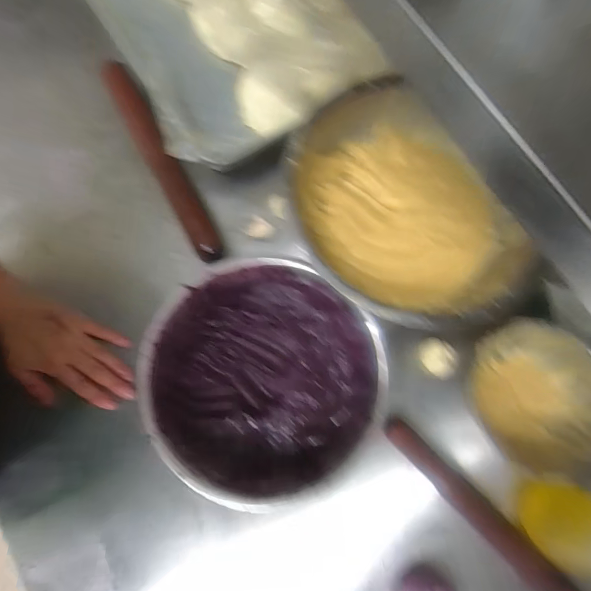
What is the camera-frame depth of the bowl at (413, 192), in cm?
49.1
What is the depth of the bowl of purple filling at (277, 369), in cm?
42.6
